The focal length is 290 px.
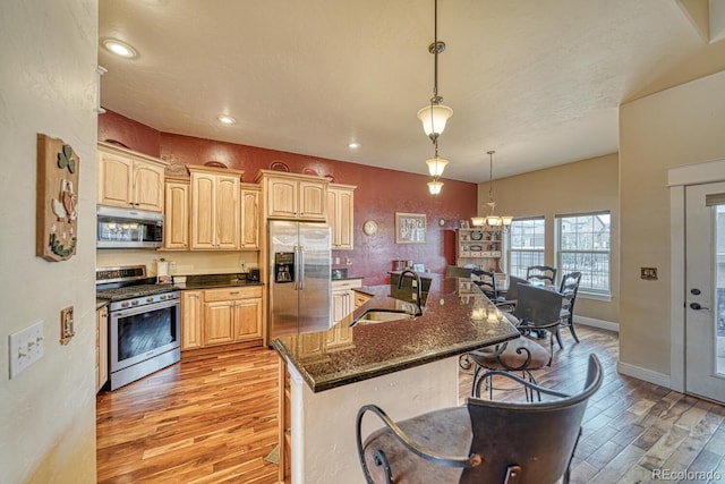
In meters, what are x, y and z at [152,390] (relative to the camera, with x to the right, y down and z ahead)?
(-2.04, 1.44, 2.77)

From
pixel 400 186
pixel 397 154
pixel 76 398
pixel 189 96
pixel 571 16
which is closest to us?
pixel 76 398

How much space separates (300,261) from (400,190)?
2.78 meters

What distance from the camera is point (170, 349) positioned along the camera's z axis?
3.31 meters

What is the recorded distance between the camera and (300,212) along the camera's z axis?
13.8ft

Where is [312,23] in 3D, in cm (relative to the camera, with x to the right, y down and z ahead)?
(-34, -149, 195)

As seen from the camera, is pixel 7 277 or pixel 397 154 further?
pixel 397 154

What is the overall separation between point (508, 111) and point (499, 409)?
3.45 meters

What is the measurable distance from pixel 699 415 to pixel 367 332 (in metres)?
3.04

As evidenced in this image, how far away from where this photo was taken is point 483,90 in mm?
2770

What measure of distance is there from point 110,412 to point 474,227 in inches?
256

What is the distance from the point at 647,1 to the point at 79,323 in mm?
3505

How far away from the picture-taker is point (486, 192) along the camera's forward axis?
6750 mm

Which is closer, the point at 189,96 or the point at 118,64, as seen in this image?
the point at 118,64

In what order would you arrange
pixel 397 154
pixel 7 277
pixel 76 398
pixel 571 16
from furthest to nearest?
pixel 397 154 > pixel 571 16 > pixel 76 398 > pixel 7 277

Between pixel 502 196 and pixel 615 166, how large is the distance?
2.04 meters

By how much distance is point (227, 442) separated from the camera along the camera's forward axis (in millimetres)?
2049

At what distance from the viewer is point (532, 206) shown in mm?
5805

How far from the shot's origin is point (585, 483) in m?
1.70

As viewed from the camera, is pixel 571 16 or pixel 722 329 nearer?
pixel 571 16

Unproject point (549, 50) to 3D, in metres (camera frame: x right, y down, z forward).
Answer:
(1.44, -1.47, 2.20)

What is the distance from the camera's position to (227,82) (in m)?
2.65

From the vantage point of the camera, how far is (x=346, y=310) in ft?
15.2
